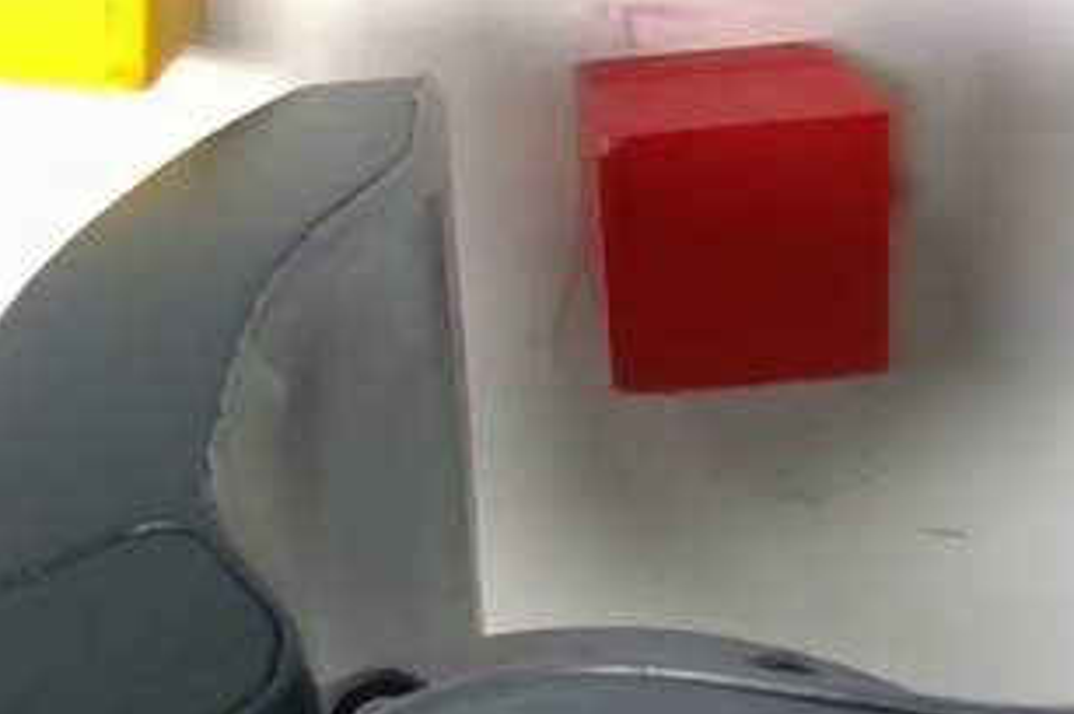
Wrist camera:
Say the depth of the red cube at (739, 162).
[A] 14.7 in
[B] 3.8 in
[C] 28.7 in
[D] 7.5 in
[D] 7.5 in
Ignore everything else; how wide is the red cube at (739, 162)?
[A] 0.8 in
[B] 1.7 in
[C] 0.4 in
[B] 1.7 in
